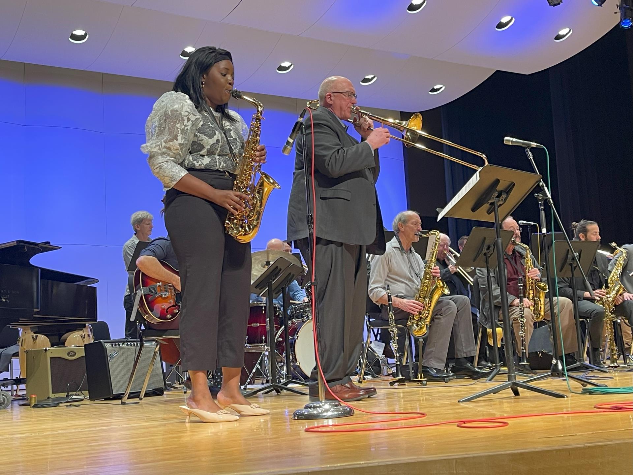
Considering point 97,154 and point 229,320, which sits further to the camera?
point 97,154

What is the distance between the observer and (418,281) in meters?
5.30

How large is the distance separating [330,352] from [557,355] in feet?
6.42

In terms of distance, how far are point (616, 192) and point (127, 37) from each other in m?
7.06

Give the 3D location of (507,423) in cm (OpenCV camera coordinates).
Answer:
(57, 55, 192)

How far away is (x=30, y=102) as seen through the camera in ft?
25.6

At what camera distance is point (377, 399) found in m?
3.30

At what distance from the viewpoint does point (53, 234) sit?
7.79 m

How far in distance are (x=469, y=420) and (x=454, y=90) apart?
25.4 ft

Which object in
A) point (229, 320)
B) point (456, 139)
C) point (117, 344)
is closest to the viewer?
point (229, 320)

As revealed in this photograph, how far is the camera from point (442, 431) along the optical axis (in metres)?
1.80

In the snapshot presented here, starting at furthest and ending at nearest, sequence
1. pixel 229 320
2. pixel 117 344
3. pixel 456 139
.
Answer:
pixel 456 139 > pixel 117 344 > pixel 229 320

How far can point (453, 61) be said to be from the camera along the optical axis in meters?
8.05

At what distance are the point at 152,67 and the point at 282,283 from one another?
429 centimetres

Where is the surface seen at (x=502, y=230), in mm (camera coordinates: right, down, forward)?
(1335, -49, 4645)

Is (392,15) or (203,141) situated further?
(392,15)

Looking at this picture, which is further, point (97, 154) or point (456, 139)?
point (456, 139)

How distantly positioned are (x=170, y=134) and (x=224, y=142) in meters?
0.24

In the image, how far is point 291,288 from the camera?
6.84 meters

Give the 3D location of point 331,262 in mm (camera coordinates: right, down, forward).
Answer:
(70, 119, 3086)

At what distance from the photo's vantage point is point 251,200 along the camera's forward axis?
9.29ft

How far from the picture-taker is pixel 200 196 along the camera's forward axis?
2641 mm

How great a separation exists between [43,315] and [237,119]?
299 cm
